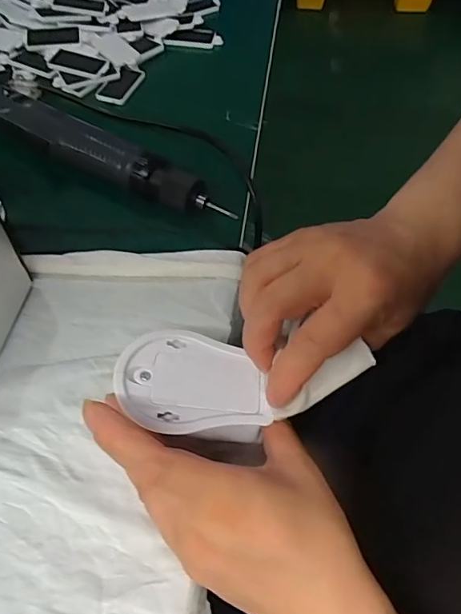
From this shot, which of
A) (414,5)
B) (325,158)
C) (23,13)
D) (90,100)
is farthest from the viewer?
(414,5)

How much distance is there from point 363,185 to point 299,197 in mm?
245

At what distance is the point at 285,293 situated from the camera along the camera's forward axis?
23.0cm

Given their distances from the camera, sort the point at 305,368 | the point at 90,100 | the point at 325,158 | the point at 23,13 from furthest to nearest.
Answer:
the point at 325,158 → the point at 23,13 → the point at 90,100 → the point at 305,368

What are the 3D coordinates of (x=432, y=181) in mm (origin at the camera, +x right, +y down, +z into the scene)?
(125, -78, 285)

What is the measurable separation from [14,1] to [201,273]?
44.7 centimetres

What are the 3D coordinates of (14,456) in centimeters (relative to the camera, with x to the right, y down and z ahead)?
(-13.1, 9.1, 27.4)

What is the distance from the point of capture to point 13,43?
1.667 ft

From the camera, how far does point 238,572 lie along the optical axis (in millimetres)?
206

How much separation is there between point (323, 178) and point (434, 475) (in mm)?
1622

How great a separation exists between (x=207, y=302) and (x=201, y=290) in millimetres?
12

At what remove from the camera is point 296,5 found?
1.96m

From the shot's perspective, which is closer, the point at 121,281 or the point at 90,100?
the point at 121,281

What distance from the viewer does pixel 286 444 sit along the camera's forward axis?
250mm

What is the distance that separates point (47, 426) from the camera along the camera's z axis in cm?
28.8

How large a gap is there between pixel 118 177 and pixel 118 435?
0.825ft

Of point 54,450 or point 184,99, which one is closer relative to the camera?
point 54,450

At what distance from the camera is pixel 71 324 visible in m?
0.33

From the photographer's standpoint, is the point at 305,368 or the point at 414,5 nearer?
the point at 305,368

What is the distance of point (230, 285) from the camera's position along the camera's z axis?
13.91 inches

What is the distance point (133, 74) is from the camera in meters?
0.50

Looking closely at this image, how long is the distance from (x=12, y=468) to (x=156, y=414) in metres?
0.10

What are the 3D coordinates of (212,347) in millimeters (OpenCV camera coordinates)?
(-11, 24, 268)
